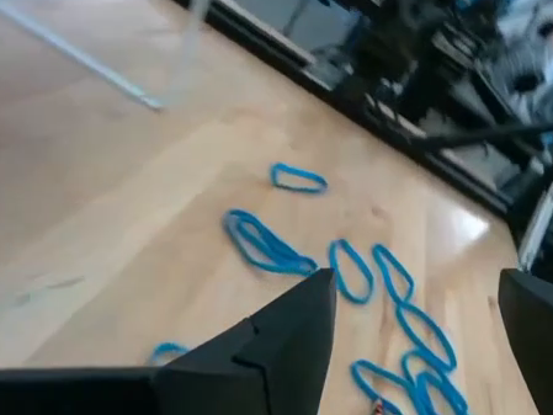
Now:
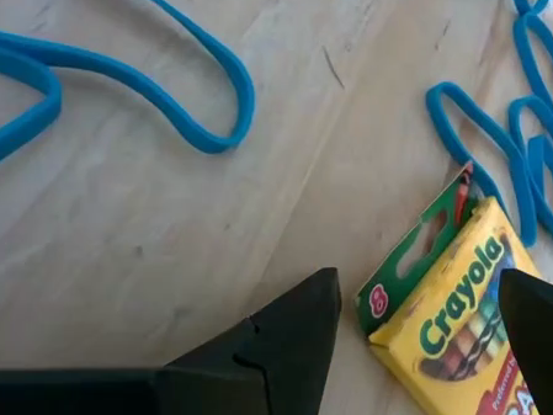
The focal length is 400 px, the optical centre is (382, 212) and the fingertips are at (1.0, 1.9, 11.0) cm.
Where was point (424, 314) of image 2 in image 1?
out of view
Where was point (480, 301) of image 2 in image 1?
out of view
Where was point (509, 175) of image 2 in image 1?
[408, 398]
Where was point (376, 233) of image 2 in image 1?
out of view
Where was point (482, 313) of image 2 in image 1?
out of view
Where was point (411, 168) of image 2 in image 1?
[348, 410]
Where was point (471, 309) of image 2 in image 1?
out of view
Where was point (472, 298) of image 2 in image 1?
out of view
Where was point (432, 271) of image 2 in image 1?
out of view
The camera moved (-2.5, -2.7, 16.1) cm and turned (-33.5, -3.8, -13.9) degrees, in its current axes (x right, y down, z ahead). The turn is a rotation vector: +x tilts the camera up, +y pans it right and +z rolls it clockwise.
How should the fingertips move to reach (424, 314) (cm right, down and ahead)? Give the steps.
Match in image 1: out of view, so can't triangulate
Depth by eye: about 11.5 cm
Right of the camera = (x - centre x) * depth / focal length = (424 - 382) * 11.5 / 400 = 1.2 cm
Down from the camera = (y - centre y) * depth / focal length = (314 - 212) * 11.5 / 400 = 2.9 cm
Offset = (right, down, depth) - fingertips = (1.2, 2.9, 11.5) - (1.0, 1.9, 11.0) = (0.2, 1.0, 0.5) cm
Would the fingertips close on that exact spot? maybe
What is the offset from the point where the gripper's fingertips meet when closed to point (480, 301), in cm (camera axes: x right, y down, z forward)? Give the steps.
Match in image 1: out of view, so can't triangulate
Depth by eye: about 13.0 cm
Right of the camera = (x - centre x) * depth / focal length = (480 - 382) * 13.0 / 400 = 3.2 cm
Down from the camera = (y - centre y) * depth / focal length = (301 - 212) * 13.0 / 400 = 2.9 cm
Offset = (right, down, depth) - fingertips = (3.2, 2.9, 13.0) - (1.0, 1.9, 11.0) = (2.2, 1.0, 2.0) cm
Would the fingertips close on that exact spot? no
